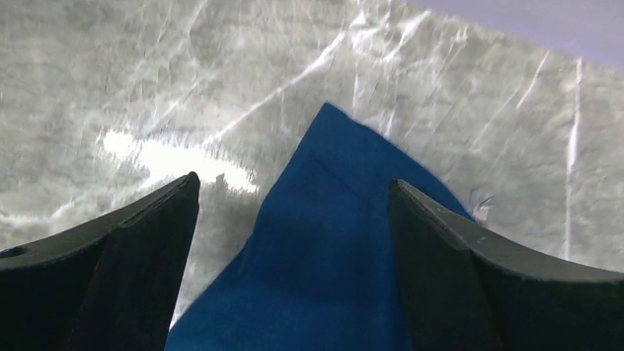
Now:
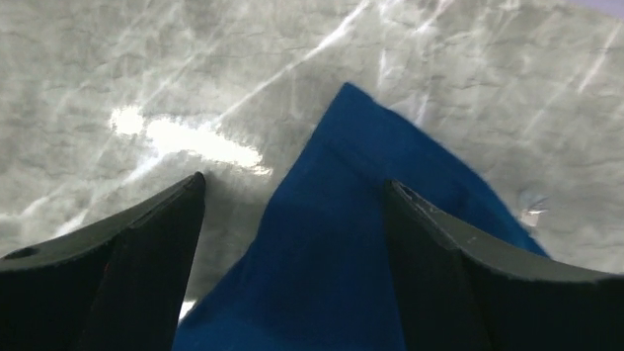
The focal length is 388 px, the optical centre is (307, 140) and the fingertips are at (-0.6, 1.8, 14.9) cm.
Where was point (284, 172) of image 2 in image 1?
[275, 177]
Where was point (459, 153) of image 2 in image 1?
[421, 160]
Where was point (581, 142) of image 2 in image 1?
[520, 149]
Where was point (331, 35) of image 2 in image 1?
[313, 63]
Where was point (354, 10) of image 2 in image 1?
[332, 43]
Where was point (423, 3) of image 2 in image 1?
[388, 37]
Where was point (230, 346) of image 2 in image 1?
[230, 327]
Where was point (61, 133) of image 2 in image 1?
[85, 148]
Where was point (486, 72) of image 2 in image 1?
[441, 93]
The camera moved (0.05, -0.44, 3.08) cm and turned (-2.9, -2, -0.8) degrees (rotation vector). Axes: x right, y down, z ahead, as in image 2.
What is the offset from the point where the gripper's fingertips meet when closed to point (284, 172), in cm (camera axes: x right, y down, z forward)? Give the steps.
In image 1: (275, 177)
Lens distortion: small
Corrected for the turn = (275, 177) rotated by (2.9, 2, 0.8) degrees = (288, 157)
Parallax in y = 157 - 172 = -15 px
Pixels from centre = 157 - 140 = 17 px
Depth = (focal length * move down - pixels from centre * move ahead) / parallax = (388 * (-0.44) - 17 * 3.08) / (-15) = (-170.72 - 52.36) / (-15) = -223.08 / (-15) = 14.9 cm
Right of the camera = (x - centre x) * depth / focal length = (284 - 307) * 14.9 / 388 = -0.9 cm
Down from the camera = (y - centre y) * depth / focal length = (172 - 140) * 14.9 / 388 = 1.2 cm
From the fingertips = (right, down, depth) - fingertips = (-0.9, 1.2, 14.9) - (-0.6, 1.8, 14.9) = (-0.3, -0.6, 0.0) cm
Is that point where the fingertips would close? yes
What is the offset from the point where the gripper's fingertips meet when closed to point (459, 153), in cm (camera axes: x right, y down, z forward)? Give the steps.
In image 1: (421, 160)
Lens distortion: small
Corrected for the turn = (421, 160) rotated by (2.9, 2, 0.8) degrees = (436, 142)
Parallax in x = 436 - 459 = -23 px
Pixels from centre = 436 - 307 = 129 px
Depth = (focal length * move right - pixels from centre * move ahead) / parallax = (388 * 0.05 - 129 * 3.08) / (-23) = (19.4 - 397.32) / (-23) = -377.92 / (-23) = 16.4 cm
Right of the camera = (x - centre x) * depth / focal length = (459 - 307) * 16.4 / 388 = 6.4 cm
Down from the camera = (y - centre y) * depth / focal length = (153 - 140) * 16.4 / 388 = 0.5 cm
From the fingertips = (right, down, depth) - fingertips = (6.4, 0.5, 16.4) - (-0.6, 1.8, 14.9) = (7.0, -1.3, 1.5) cm
Is that point where the fingertips would close? no
